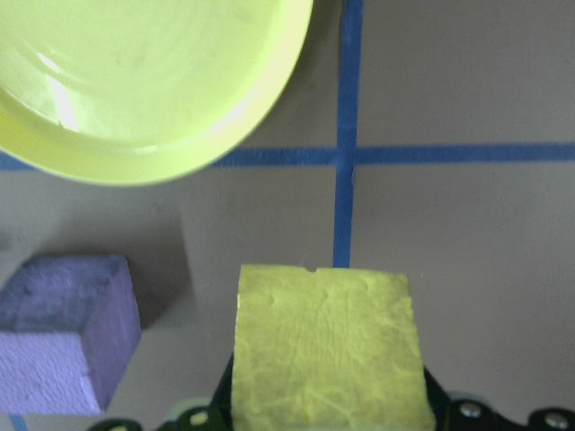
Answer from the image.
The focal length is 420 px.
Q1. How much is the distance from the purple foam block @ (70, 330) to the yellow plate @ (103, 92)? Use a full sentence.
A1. From the purple foam block @ (70, 330) to the yellow plate @ (103, 92) it is 11.3 cm.

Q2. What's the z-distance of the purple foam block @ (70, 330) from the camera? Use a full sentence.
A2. From the lens, the purple foam block @ (70, 330) is about 19.1 cm away.

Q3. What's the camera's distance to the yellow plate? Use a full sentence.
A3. From the lens, the yellow plate is about 19.7 cm away.

